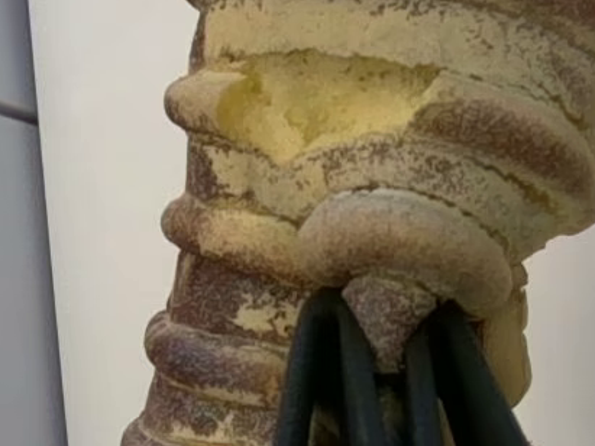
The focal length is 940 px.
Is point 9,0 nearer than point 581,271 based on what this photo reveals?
No

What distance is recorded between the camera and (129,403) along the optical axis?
1.182 feet

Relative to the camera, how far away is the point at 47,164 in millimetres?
412

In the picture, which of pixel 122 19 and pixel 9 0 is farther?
pixel 9 0

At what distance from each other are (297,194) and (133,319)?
0.865 ft

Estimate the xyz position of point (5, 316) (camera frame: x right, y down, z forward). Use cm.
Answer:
(-11.9, 3.9, 37.9)

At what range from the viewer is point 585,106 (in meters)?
0.12

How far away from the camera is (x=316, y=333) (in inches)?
4.17

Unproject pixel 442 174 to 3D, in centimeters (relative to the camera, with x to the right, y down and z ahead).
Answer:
(1.7, -0.5, 10.9)

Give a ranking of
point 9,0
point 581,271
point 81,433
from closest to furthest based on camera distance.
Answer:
point 581,271, point 81,433, point 9,0

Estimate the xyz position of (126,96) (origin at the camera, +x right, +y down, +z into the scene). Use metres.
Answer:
(-0.069, -0.049, 0.387)

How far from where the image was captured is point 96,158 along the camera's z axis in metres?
0.39

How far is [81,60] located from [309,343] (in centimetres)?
32.7

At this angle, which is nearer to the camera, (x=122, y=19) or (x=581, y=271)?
(x=581, y=271)

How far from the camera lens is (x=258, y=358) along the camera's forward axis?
116 millimetres

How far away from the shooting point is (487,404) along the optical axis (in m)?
0.10

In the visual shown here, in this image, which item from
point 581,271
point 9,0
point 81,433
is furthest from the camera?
point 9,0

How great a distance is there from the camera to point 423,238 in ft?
0.34

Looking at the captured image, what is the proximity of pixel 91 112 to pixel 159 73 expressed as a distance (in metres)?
0.04

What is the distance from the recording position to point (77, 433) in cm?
37.7

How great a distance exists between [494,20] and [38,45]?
1.143ft

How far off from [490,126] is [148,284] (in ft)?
0.89
